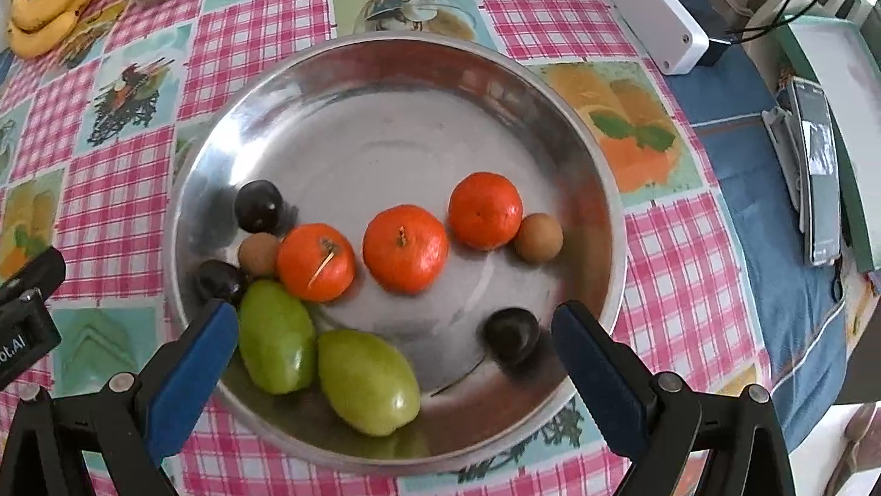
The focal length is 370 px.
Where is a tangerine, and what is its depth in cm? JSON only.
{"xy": [405, 243], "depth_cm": 15.9}
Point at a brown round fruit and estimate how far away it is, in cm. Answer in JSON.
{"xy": [540, 234], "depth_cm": 17.1}
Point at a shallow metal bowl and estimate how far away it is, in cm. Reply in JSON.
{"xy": [365, 125], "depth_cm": 22.3}
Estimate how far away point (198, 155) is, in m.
0.186
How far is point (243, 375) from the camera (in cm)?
15.1
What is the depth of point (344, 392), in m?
0.137
